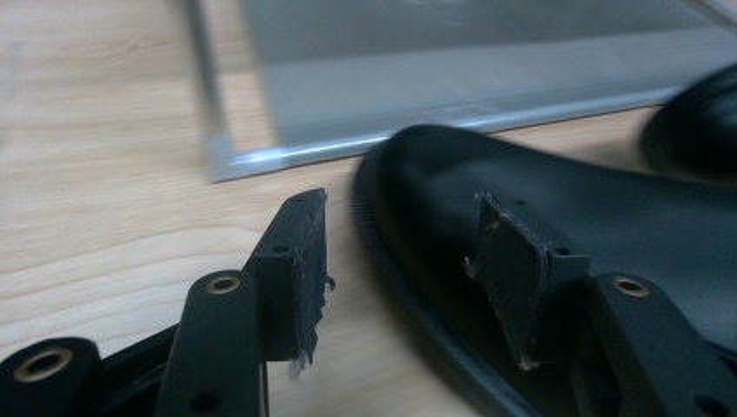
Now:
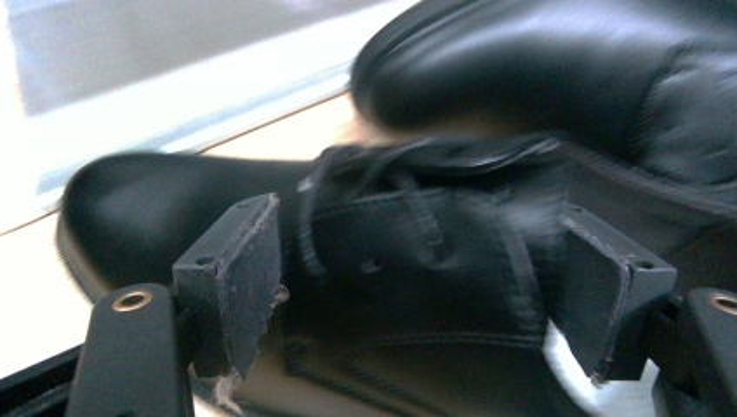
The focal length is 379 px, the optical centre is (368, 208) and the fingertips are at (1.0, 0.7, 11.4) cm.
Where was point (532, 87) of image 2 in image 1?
out of view
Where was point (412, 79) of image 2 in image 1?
[726, 129]
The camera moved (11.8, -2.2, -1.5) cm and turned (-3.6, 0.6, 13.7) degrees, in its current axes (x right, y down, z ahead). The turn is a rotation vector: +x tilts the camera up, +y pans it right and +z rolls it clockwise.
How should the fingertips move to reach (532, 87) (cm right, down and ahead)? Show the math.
In image 1: out of view, so can't triangulate
Depth by eye ≈ 17.0 cm
Right of the camera = (x - centre x) · depth / focal length = (532 - 368) · 17.0 / 379 = 7.4 cm
Down from the camera = (y - centre y) · depth / focal length = (87 - 208) · 17.0 / 379 = -5.4 cm
From the fingertips = (right, down, depth) - fingertips = (7.4, -5.4, 17.0) - (1.0, 0.7, 11.4) = (6.4, -6.1, 5.6) cm
Between the fingers? no
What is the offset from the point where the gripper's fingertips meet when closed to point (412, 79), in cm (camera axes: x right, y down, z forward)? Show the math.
In image 1: (726, 129)
Lens distortion: small
With the camera's turn undone = (726, 129) rotated by (3.6, -0.6, -13.7) degrees = (694, 21)
Shift in x = 694 - 412 = 282 px
Pixels from centre = 694 - 368 = 326 px
Depth = (focal length · move right - pixels from centre · move ahead) / shift = (379 · 11.8 - 326 · (-1.5)) / 282 = (4472.2 - (-489)) / 282 = 4961.2 / 282 = 17.6 cm
Right of the camera = (x - centre x) · depth / focal length = (412 - 368) · 17.6 / 379 = 2.0 cm
Down from the camera = (y - centre y) · depth / focal length = (79 - 208) · 17.6 / 379 = -6.0 cm
From the fingertips = (right, down, depth) - fingertips = (2.0, -6.0, 17.6) - (1.0, 0.7, 11.4) = (1.0, -6.7, 6.2) cm
Between the fingers? no
